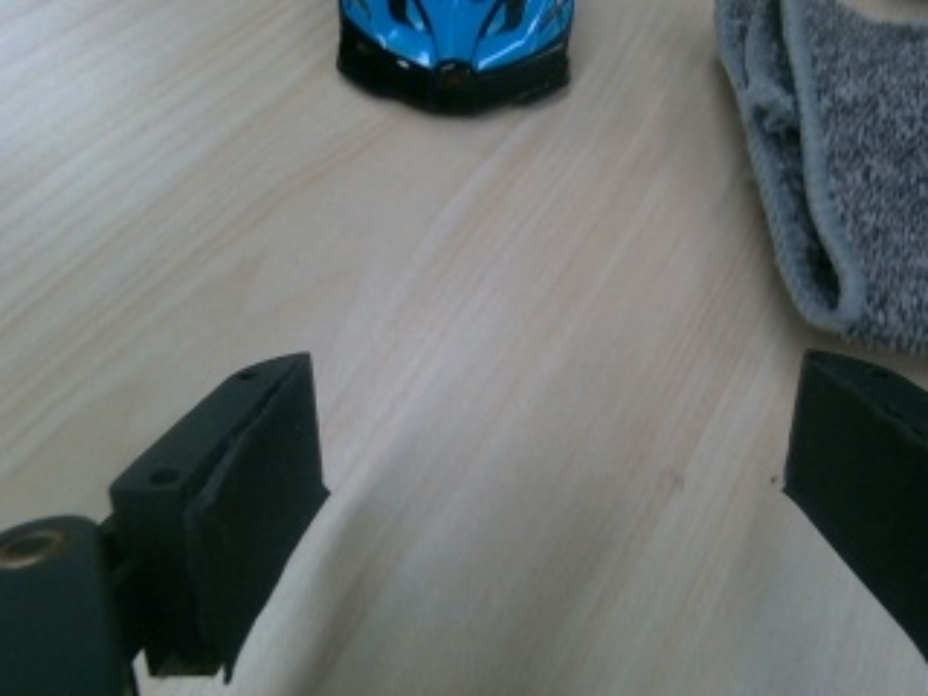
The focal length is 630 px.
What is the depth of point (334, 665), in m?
0.117
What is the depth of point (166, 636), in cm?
6.3
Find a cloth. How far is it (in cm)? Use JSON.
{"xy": [926, 129], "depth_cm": 16.9}
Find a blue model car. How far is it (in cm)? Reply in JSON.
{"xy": [456, 53], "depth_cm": 17.0}
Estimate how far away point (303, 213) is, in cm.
16.0
